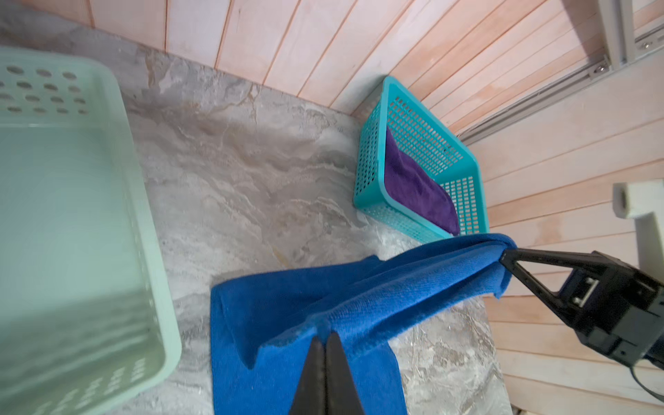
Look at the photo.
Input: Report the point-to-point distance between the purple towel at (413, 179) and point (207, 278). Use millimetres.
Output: Roughly 419 mm in a straight line.
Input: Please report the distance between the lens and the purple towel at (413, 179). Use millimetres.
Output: Its depth is about 496 mm.
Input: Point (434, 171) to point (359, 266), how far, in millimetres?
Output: My estimate is 378 mm.
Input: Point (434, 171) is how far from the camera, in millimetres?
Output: Roughly 628 mm.
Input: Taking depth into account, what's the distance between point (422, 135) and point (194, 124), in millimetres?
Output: Somewhere around 464 mm.
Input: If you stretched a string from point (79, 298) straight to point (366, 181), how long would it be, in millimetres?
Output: Looks like 378 mm.
